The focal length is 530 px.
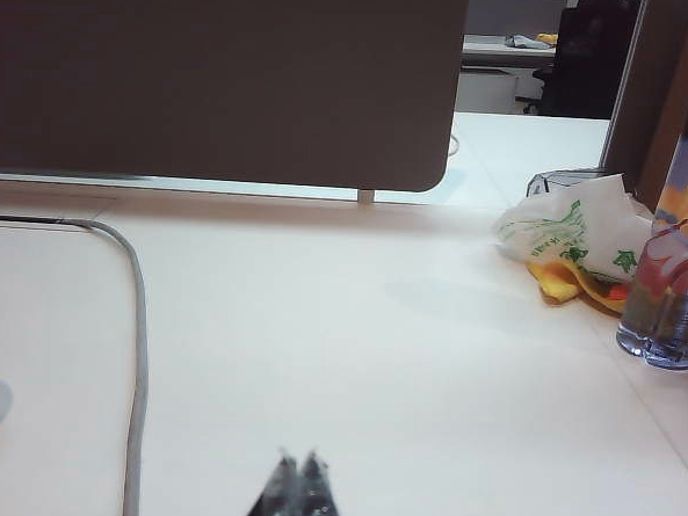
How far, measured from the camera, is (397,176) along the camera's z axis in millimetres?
666

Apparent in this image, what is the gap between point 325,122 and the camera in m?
0.638

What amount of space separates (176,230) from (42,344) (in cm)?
22.5

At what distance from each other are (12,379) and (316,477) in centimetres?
22.4

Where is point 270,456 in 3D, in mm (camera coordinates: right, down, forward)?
(-43, 116, 308)

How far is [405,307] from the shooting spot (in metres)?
0.463

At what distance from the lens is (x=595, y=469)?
1.014 ft

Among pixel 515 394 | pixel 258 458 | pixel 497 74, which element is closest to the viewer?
pixel 258 458

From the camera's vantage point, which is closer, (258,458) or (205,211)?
(258,458)

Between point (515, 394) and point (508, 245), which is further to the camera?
point (508, 245)

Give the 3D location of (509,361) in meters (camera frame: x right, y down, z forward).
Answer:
(0.125, 0.078, 0.399)

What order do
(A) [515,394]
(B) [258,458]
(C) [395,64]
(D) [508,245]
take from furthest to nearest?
(C) [395,64]
(D) [508,245]
(A) [515,394]
(B) [258,458]

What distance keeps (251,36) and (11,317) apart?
38.0cm

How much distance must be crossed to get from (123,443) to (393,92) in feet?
1.535

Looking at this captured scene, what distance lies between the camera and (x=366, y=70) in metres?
0.606

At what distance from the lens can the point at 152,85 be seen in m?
0.633

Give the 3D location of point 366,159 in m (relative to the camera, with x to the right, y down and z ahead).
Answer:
(0.027, -0.123, 0.658)

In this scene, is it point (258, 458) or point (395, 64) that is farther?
point (395, 64)

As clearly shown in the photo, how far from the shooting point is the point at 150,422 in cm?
32.9

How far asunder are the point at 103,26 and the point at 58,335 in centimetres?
38.2

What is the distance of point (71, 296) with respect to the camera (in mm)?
462

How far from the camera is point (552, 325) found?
44.6 cm

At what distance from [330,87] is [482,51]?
3.178 metres
